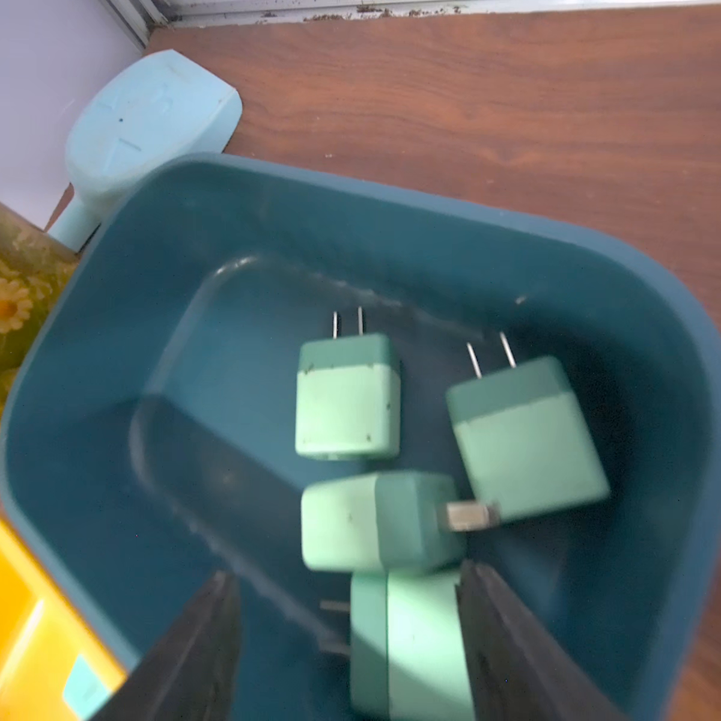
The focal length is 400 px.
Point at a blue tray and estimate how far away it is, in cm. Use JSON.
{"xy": [155, 476], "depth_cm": 22.7}
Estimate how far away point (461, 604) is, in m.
0.095
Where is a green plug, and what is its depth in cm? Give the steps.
Pixel: (346, 369)
Opposite edges: (347, 458), (349, 336)
Apparent size = √((349 - 347)² + (458 - 336)²) = 122 px
Real size ≈ 5.0 cm
Depth = focal length × real size / apparent size = 400 × 5.0 / 122 = 16.4 cm
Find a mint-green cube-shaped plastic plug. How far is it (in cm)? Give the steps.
Pixel: (379, 521)
Opposite edges: (301, 522), (465, 520)
Apparent size = √((465 - 301)² + (522 - 520)²) = 164 px
Real size ≈ 5.7 cm
Depth = focal length × real size / apparent size = 400 × 5.7 / 164 = 13.9 cm
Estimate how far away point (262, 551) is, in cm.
19.1
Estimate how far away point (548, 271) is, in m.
0.133
